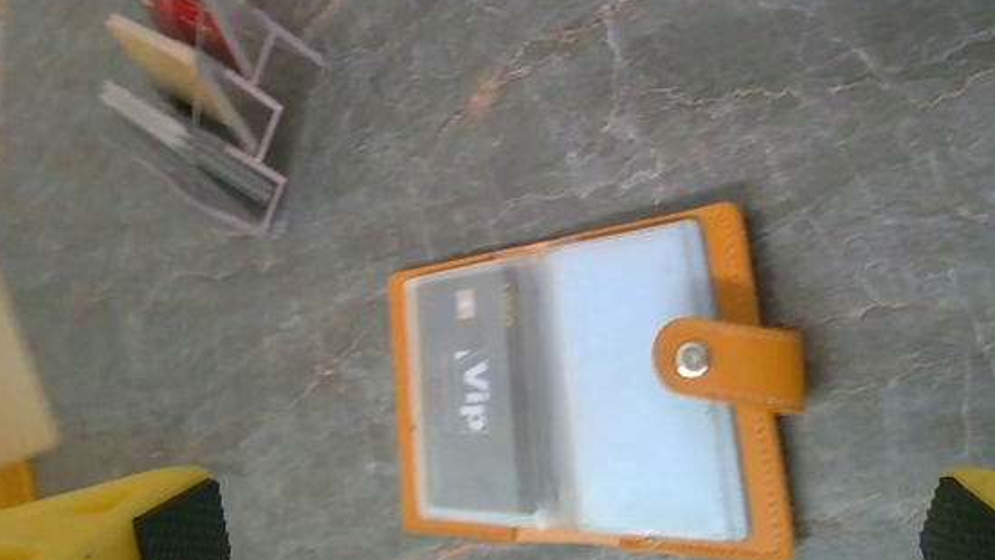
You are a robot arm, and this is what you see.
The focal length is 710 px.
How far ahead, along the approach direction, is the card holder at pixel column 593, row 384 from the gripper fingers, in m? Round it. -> approximately 0.12 m
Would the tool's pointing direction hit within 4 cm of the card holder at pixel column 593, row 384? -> no
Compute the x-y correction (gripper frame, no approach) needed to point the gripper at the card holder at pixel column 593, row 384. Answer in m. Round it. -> 0.01 m to the right, 0.07 m down
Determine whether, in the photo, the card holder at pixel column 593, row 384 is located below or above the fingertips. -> above
